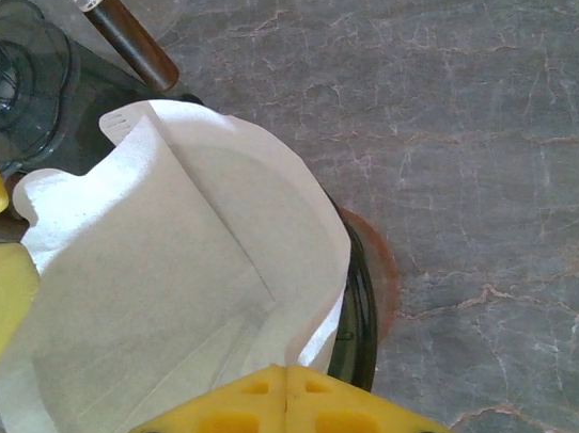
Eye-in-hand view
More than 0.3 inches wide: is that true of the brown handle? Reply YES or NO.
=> YES
